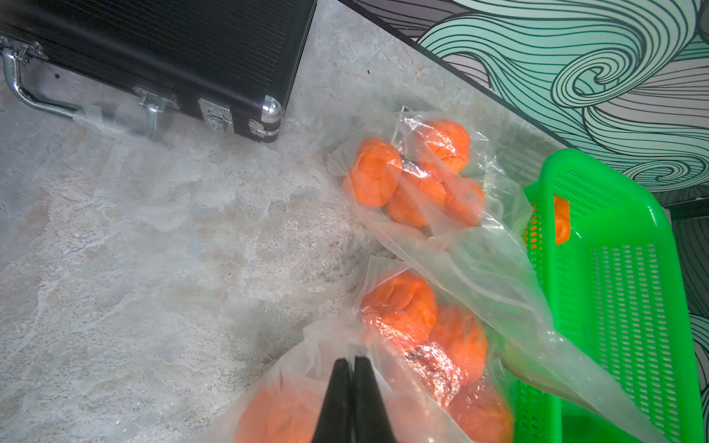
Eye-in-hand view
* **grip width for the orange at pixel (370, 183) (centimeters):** 4.9
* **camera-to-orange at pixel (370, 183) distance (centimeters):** 24.7
